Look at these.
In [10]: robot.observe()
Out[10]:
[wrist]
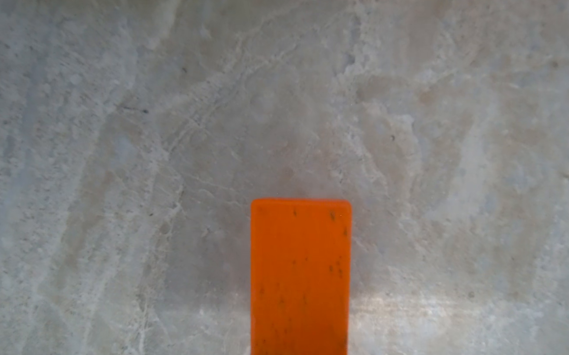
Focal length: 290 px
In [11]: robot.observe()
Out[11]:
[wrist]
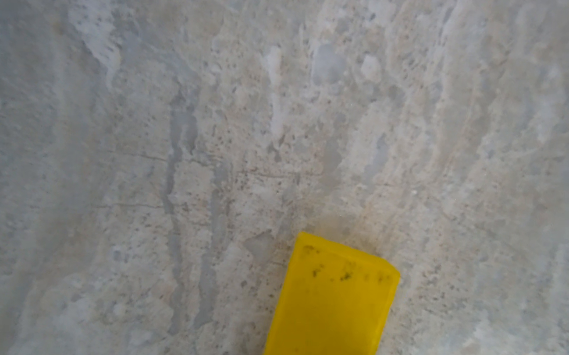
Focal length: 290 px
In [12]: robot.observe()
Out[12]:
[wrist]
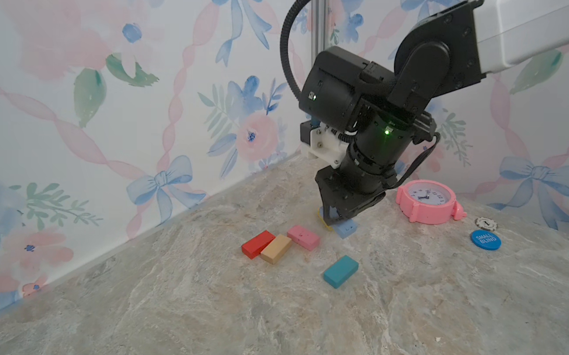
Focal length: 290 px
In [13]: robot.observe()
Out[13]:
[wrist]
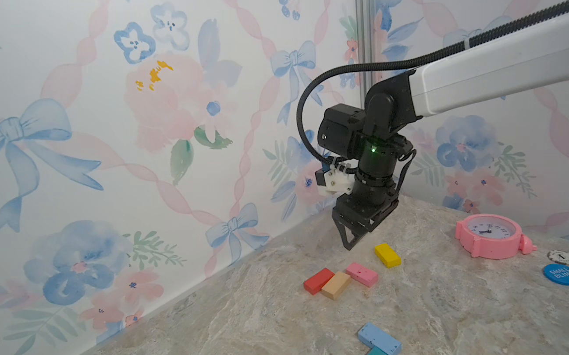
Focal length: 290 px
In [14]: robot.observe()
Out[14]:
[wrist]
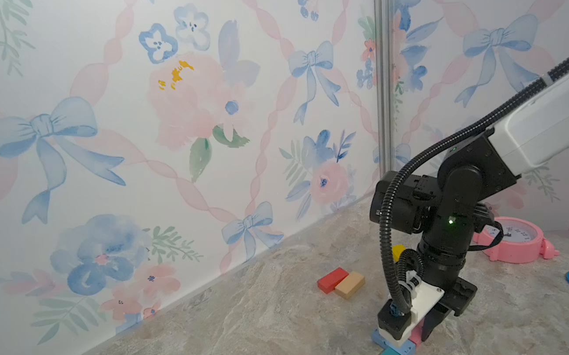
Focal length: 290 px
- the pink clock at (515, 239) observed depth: 55.2 cm.
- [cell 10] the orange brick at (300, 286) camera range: 8.1 cm.
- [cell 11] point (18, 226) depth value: 9.7 cm.
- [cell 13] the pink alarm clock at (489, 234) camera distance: 57.9 cm.
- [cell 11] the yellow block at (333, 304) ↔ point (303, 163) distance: 4.0 cm.
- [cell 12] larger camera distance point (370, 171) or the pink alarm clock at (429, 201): The pink alarm clock at (429, 201).
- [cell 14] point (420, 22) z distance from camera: 76.9 cm.
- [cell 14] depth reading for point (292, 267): 64.8 cm.
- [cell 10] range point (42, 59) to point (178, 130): 5.6 cm.
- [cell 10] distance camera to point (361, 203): 11.5 cm.
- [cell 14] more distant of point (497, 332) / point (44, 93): Point (44, 93).
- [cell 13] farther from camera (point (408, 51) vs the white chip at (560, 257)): Point (408, 51).
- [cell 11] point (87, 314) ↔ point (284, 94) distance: 9.1 cm.
